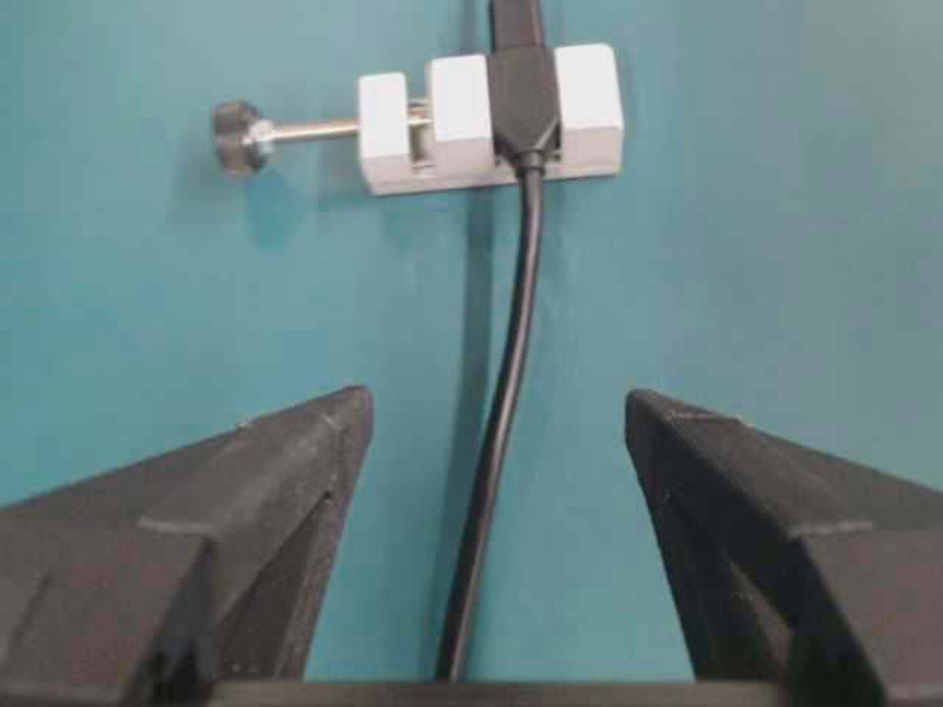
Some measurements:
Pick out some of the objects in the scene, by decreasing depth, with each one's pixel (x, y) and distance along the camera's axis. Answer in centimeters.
- white clamp: [445, 142]; 20.9 cm
- black cable: [457, 625]; 18.1 cm

